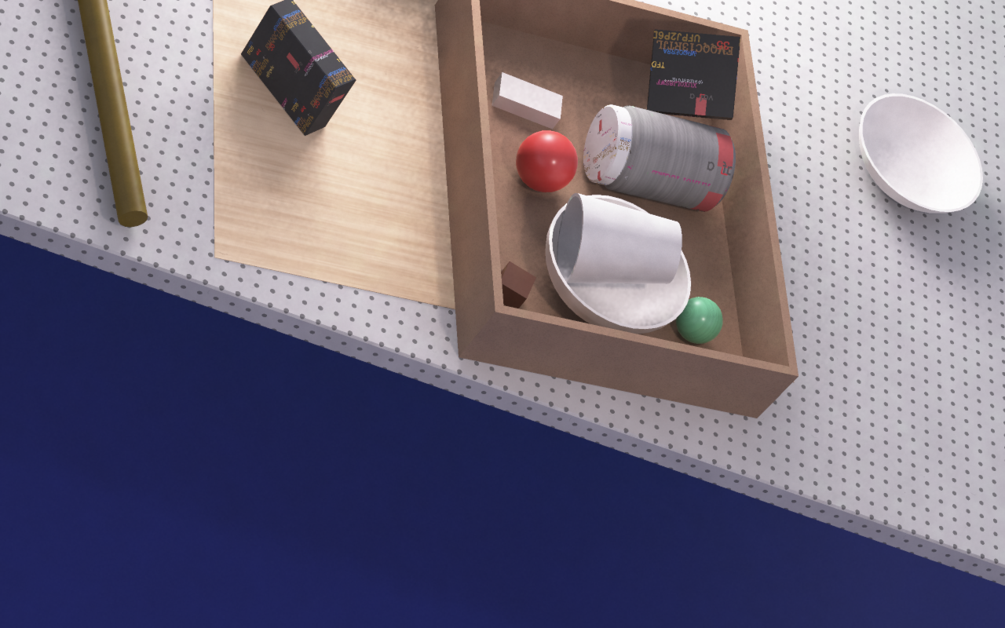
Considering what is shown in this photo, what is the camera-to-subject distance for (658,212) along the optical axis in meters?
2.69

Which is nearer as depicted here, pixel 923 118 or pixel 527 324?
pixel 527 324

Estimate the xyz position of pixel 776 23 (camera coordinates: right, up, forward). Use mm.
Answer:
(279, 296, 2920)

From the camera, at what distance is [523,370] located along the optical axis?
2517 millimetres

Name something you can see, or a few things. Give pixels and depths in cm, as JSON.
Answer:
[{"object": "box", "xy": [693, 74], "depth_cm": 266.6}, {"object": "cube", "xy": [516, 285], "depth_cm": 252.6}]

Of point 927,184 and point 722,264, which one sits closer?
point 722,264

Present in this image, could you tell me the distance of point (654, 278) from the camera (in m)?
2.55

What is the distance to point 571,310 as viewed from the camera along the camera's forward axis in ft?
8.46

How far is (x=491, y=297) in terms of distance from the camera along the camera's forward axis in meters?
2.45

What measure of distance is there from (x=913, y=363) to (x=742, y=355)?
0.653 ft

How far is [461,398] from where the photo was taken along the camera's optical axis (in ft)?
10.74

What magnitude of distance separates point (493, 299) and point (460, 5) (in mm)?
345

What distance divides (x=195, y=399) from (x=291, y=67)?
67.4 centimetres

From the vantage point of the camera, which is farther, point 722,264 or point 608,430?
point 722,264

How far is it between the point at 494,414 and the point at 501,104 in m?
0.69

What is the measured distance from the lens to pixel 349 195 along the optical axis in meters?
2.54

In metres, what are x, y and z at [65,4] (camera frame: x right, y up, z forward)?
(-0.384, 0.272, 2.516)

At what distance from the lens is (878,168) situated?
2.86m
